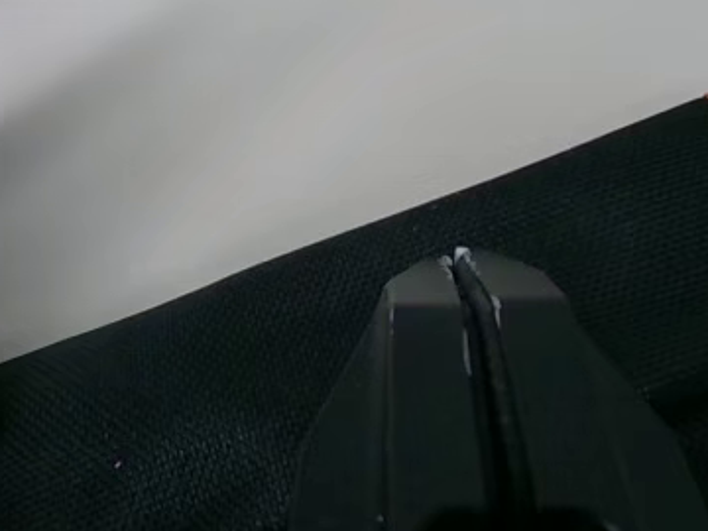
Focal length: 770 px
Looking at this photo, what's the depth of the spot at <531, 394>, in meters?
Roughly 0.065 m
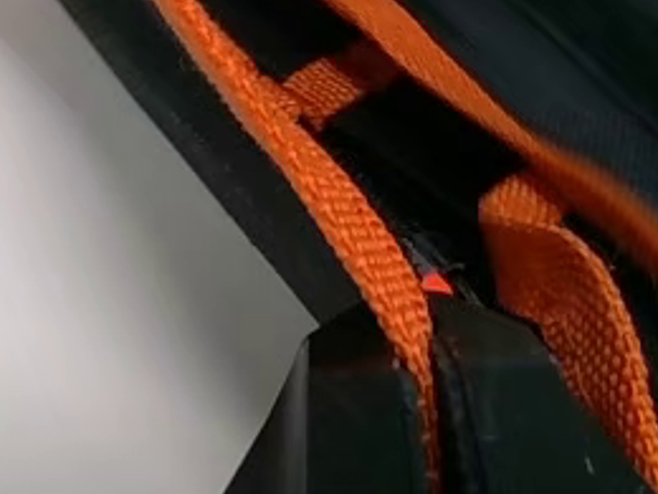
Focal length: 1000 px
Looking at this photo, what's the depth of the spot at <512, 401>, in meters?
Roughly 0.071 m
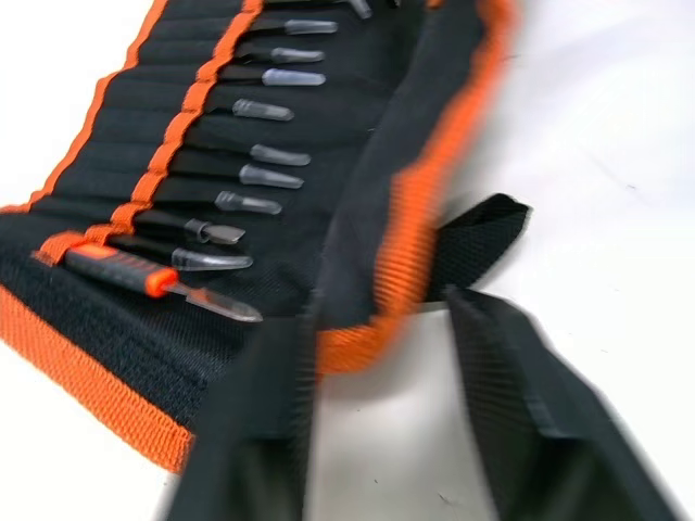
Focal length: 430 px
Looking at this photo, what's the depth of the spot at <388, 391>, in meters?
Roughly 0.105 m
